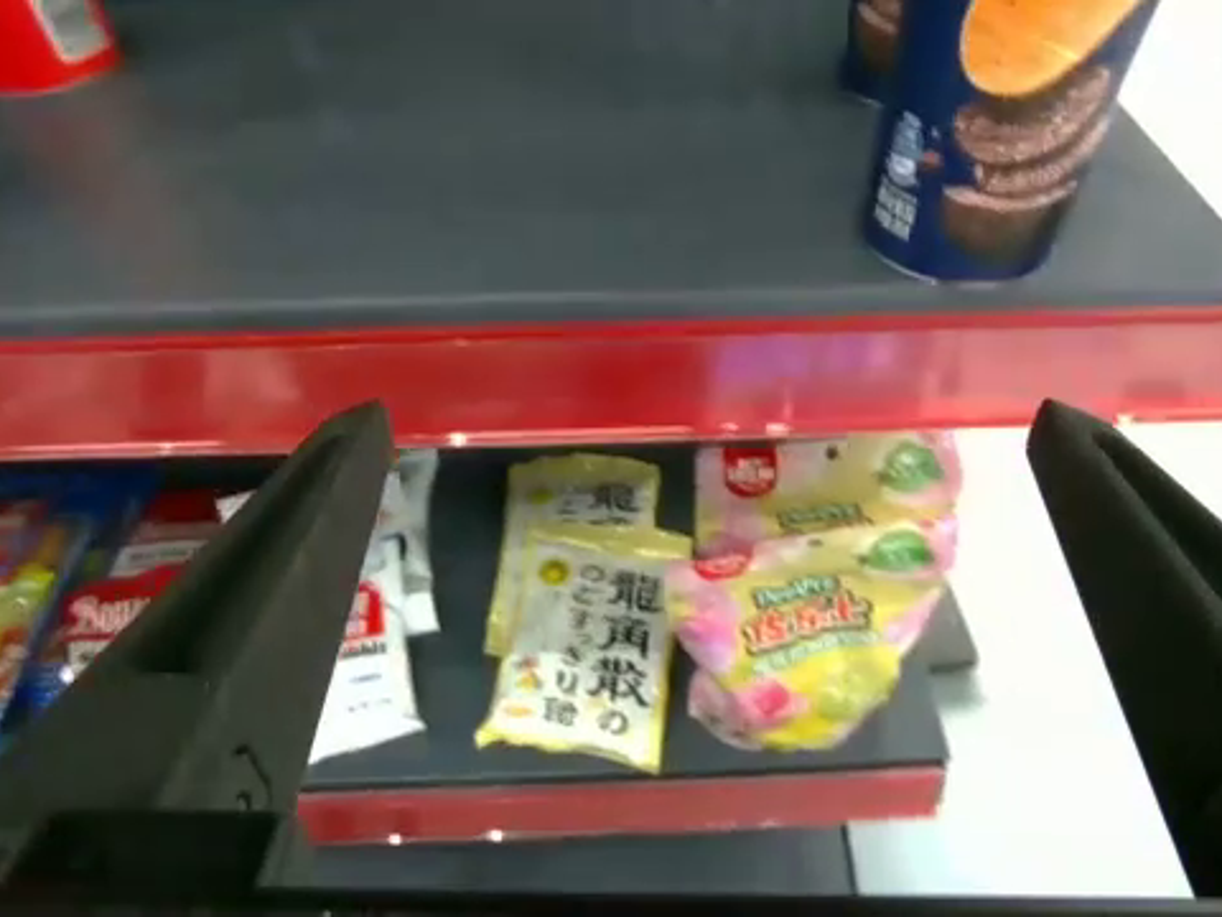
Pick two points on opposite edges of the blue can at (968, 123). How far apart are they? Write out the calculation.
Physical size: about 6.5 cm
Edge pixels: (883, 105), (1095, 151)
Size in the image = sqrt((1095 - 883)^2 + (151 - 105)^2) = 217 px
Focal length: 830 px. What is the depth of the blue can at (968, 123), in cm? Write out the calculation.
Distance from the camera = focal length * physical size / size in the image = 830 * 6.5 / 217 = 24.9 cm
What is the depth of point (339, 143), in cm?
34.7
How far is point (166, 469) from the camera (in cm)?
77.8
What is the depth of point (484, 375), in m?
0.27
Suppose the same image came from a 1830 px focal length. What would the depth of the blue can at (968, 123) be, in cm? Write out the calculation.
Distance from the camera = focal length * physical size / size in the image = 1830 * 6.5 / 217 = 54.8 cm
